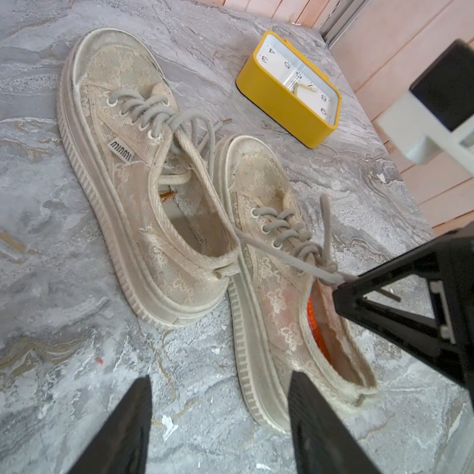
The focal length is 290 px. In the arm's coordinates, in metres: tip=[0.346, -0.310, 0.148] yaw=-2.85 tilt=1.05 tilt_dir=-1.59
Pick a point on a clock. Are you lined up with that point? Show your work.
Clock: pixel (280, 106)
Spot straight below the gripper: (132, 389)
Gap right in the picture ~ 0.137 m
Gap up in the picture ~ 0.298 m
Picture right, in the arm's axes = (cos(yaw), sin(yaw)) = (cos(-2.85), sin(-2.85)) = (-0.958, -0.287)
Picture up, in the arm's axes = (-sin(yaw), cos(yaw)) = (0.287, -0.958)
Move = gap right * picture right + gap up * picture up = 0.137 * (-0.958, -0.287) + 0.298 * (0.287, -0.958) = (-0.046, -0.325) m
Target = tip + move = (0.346, -0.310) + (-0.046, -0.325) = (0.300, -0.635) m
Length of the move = sqrt((-0.046)**2 + (-0.325)**2) = 0.328 m
Lined up (within 0.02 m)? 0.328 >= 0.02, so no
